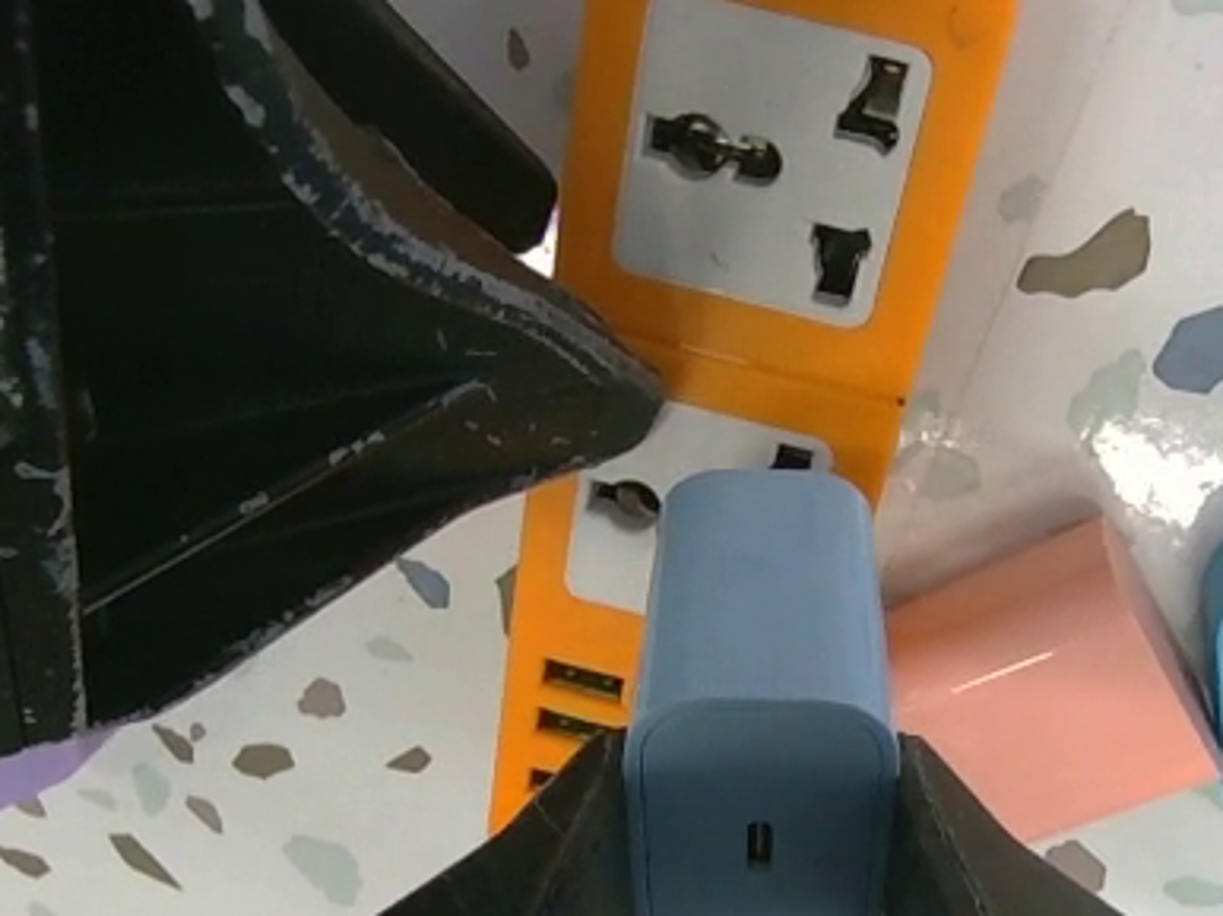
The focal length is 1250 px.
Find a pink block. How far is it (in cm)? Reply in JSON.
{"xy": [1040, 673], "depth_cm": 18.3}
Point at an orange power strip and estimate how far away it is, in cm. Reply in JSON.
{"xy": [800, 26], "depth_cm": 13.9}
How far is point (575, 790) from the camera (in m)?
0.122
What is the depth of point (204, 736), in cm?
25.1
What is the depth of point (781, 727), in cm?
12.1
